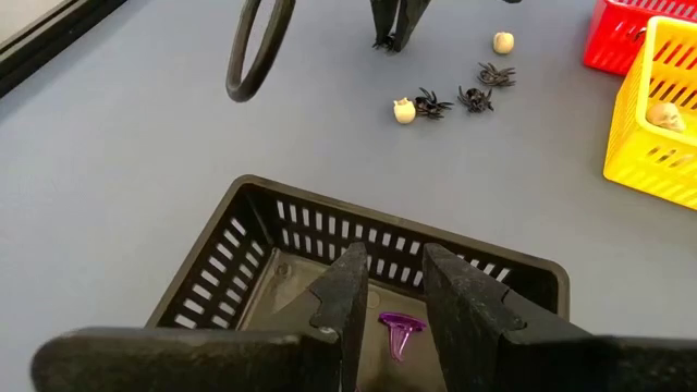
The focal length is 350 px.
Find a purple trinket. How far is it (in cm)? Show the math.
Pixel: (398, 333)
Opposite edges: (379, 319), (407, 339)
Apparent size = sqrt((407 - 379)^2 + (339 - 319)^2) = 34 px
Actual size ≈ 1.7 cm
Distance from the camera = focal length * actual size / apparent size = 350 * 1.7 / 34 = 17.5 cm
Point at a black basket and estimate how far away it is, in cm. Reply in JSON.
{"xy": [270, 247], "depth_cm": 19.8}
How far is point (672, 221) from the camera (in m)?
0.217
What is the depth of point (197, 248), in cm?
14.9
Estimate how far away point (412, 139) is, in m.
0.251
